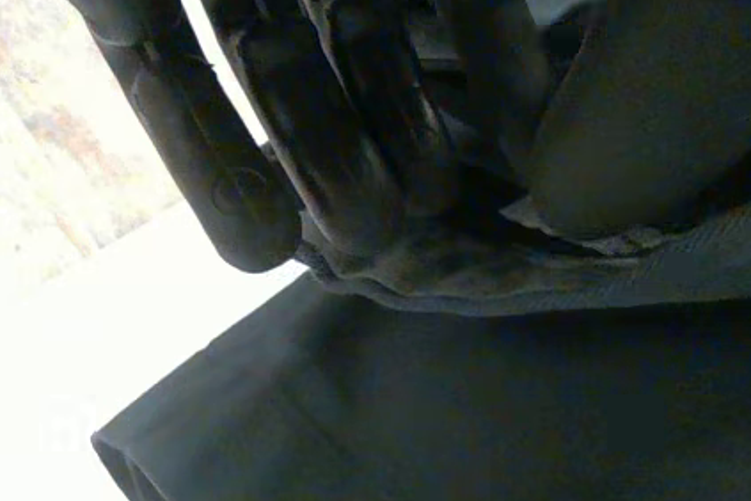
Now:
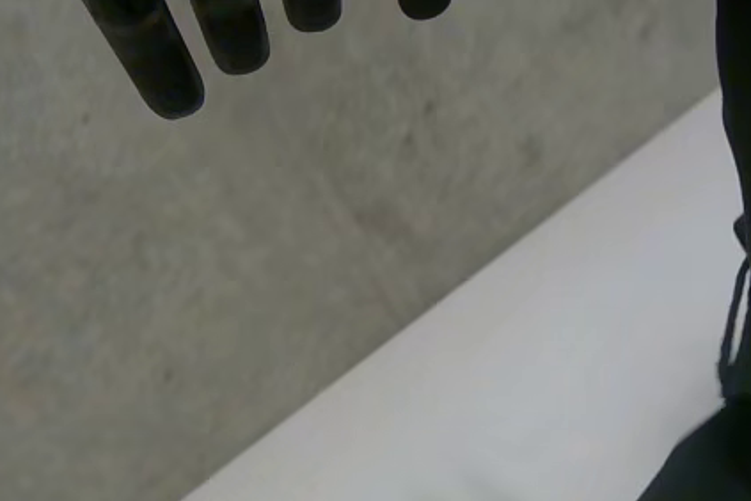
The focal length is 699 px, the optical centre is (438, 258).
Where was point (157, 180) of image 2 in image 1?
out of view
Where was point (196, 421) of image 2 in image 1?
out of view
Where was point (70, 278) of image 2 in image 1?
out of view
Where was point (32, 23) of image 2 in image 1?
out of view
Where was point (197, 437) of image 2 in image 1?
out of view
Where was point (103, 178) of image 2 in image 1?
out of view
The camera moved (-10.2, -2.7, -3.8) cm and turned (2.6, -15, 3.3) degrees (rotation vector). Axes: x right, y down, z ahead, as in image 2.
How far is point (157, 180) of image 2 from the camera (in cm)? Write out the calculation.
In image 1: out of view, so can't triangulate
Depth ≈ 60.1 cm
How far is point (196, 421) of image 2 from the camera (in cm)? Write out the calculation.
In image 1: out of view, so can't triangulate
Depth ≈ 62.5 cm
